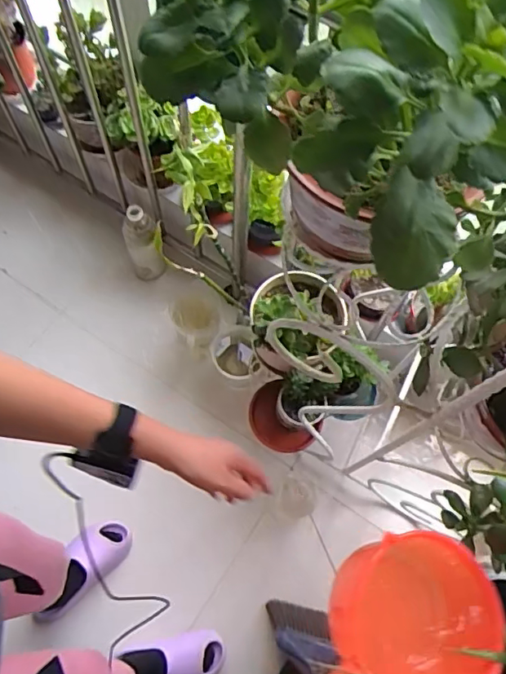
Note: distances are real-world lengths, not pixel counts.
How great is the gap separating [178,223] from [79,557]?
0.89 meters

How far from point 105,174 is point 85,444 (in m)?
1.16

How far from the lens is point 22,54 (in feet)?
4.41

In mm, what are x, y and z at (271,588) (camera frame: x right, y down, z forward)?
(45, 616, 1279)

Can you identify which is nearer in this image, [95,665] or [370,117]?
[370,117]

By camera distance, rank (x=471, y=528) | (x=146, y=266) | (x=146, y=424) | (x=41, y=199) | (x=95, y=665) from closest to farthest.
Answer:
1. (x=146, y=424)
2. (x=471, y=528)
3. (x=95, y=665)
4. (x=146, y=266)
5. (x=41, y=199)

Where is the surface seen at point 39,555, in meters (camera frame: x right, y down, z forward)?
(-0.342, 0.350, 0.840)

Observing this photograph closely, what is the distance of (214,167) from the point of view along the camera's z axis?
1185 millimetres

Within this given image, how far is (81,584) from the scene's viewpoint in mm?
1200

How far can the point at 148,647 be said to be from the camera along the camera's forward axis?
116.8 cm

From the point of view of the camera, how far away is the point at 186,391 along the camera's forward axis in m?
1.54

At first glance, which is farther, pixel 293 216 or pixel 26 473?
pixel 26 473

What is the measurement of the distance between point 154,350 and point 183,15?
1.26m

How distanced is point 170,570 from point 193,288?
756 millimetres

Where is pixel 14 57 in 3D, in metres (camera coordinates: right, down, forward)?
(-0.596, -0.699, 1.319)

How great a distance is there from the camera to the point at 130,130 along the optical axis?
3.995 ft

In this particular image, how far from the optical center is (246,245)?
1.34 metres

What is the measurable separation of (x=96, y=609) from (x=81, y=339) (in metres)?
0.74

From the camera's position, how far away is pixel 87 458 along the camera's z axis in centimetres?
54.1

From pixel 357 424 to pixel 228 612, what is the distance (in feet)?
1.94

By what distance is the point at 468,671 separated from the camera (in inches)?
20.06

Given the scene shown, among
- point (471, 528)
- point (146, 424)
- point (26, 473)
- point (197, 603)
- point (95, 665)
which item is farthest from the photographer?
point (197, 603)

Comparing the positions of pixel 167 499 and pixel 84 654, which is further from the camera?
pixel 167 499
